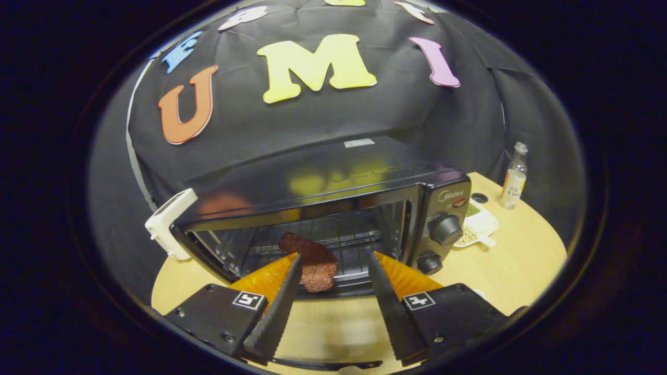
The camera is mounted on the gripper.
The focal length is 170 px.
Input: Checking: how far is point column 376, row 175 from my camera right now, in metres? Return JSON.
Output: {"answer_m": 0.144}
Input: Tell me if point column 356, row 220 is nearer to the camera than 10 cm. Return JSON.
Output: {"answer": false}
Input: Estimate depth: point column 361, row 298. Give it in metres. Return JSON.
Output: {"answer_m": 0.197}
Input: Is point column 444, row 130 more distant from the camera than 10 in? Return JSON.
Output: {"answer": true}
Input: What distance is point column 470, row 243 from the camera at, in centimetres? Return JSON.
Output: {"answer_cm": 22.4}
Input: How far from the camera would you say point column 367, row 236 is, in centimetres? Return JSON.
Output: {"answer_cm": 26.3}
